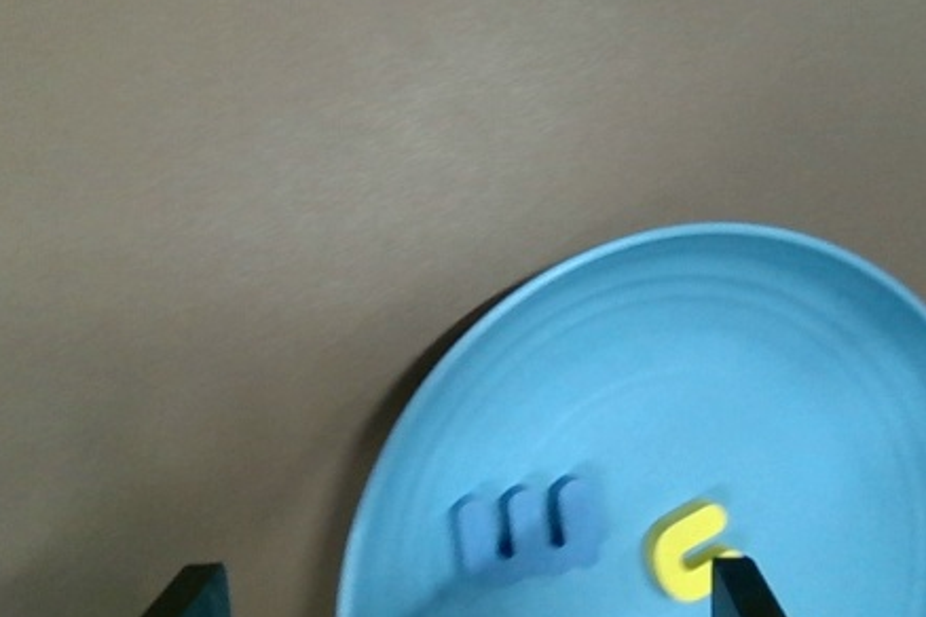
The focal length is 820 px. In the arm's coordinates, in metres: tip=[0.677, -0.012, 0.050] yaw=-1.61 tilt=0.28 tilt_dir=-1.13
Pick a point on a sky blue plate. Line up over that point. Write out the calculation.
Sky blue plate: pixel (741, 366)
Going straight down, the gripper lands at: (438, 511)
Error right in the picture ~ 0.088 m
Error up in the picture ~ 0.032 m
Picture right, in the arm's axes = (cos(yaw), sin(yaw)) = (cos(-1.61), sin(-1.61)) = (-0.039, -0.999)
Picture up, in the arm's axes = (-sin(yaw), cos(yaw)) = (0.999, -0.039)
Move = error right * picture right + error up * picture up = 0.088 * (-0.039, -0.999) + 0.032 * (0.999, -0.039) = (0.029, -0.089) m
New position = tip + move = (0.677, -0.012) + (0.029, -0.089) = (0.706, -0.101) m
Length of the move = sqrt(0.029**2 + (-0.089)**2) = 0.094 m
Already lined up (within 0.02 m)? 0.094 >= 0.02, so no
